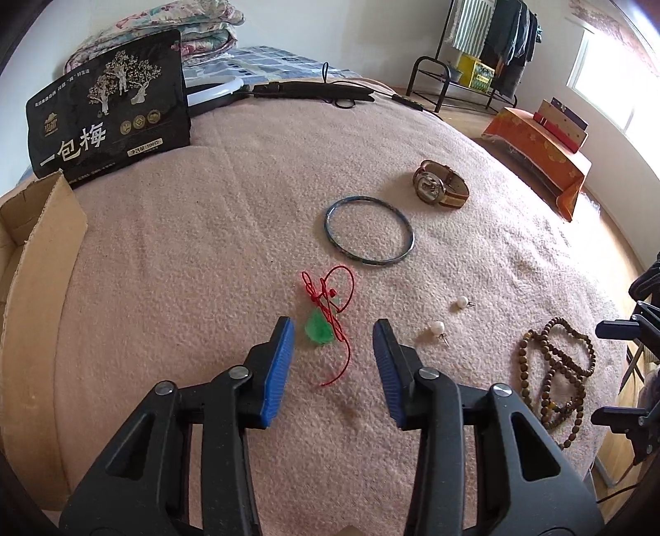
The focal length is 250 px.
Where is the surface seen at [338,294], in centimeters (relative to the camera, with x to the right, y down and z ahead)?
(0.5, 2.1, 15.7)

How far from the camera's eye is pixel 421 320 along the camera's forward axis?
0.154 m

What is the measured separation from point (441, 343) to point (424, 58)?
6.537 ft

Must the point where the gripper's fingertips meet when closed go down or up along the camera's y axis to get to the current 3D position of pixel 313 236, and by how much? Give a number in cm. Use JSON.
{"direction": "up", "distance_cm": 5.2}

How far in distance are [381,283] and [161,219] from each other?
17.9cm

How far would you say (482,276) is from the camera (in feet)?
0.607

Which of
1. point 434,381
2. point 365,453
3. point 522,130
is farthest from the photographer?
point 522,130

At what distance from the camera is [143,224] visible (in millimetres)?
167

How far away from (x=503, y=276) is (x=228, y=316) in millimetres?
221

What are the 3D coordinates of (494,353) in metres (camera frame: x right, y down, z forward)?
(0.115, 0.066, 0.143)

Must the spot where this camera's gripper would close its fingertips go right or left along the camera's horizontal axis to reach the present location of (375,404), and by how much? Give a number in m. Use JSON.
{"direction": "right", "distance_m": 0.024}

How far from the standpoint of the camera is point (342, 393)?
0.121 meters

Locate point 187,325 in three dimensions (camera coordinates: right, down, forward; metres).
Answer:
(-0.085, 0.038, 0.129)

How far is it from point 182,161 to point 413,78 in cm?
196.7

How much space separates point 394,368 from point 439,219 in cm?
17.1

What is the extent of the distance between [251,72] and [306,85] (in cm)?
35.7

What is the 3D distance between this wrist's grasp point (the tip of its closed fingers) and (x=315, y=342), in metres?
0.015

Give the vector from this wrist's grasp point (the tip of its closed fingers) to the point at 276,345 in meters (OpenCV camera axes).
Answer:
(-0.022, -0.001, -0.034)

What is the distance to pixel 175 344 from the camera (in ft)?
0.395

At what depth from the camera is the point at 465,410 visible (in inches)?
2.44

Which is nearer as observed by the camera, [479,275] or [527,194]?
[479,275]

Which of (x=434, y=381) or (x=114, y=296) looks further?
(x=114, y=296)

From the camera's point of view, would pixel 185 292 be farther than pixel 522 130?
No

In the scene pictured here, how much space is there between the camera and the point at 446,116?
1470 millimetres

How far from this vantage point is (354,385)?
0.124 m

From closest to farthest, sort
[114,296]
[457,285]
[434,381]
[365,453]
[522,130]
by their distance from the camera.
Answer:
[434,381] → [365,453] → [114,296] → [457,285] → [522,130]

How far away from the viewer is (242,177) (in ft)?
0.703
